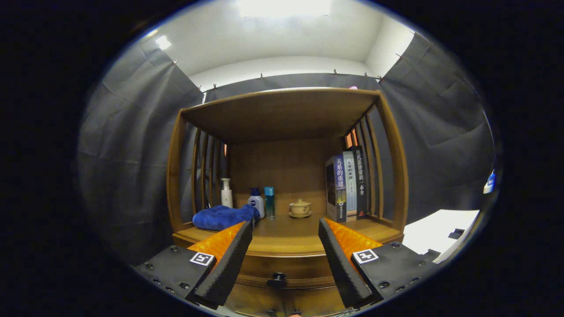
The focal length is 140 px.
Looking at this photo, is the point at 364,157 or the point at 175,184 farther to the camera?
the point at 364,157

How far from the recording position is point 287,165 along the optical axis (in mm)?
645

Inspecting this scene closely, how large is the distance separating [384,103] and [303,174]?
462 millimetres

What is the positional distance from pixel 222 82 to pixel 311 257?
6.045 ft

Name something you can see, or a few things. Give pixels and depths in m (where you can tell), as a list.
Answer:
- white pump bottle (226,193): 0.541 m
- small dark knob (278,279)
- saucer (300,216): 0.517 m
- wooden cabinet (286,246): 0.271 m
- blue cloth (222,217): 0.344 m

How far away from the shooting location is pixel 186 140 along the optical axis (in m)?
1.009

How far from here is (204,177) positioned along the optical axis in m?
0.449

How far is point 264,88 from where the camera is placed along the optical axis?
1.158 m

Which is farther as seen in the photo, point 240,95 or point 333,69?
point 333,69

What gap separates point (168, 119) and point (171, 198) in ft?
3.206

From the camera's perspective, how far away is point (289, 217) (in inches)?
21.84

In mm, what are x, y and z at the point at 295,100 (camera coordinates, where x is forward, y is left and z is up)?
(334, -25, 187)

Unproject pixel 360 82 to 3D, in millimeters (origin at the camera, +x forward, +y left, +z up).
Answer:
(1050, -733, 918)

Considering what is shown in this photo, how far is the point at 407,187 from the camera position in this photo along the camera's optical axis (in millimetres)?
220

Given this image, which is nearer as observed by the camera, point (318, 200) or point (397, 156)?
point (397, 156)

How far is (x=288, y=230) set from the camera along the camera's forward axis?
386 millimetres

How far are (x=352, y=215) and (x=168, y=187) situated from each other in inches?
21.48

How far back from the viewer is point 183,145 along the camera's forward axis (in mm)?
970
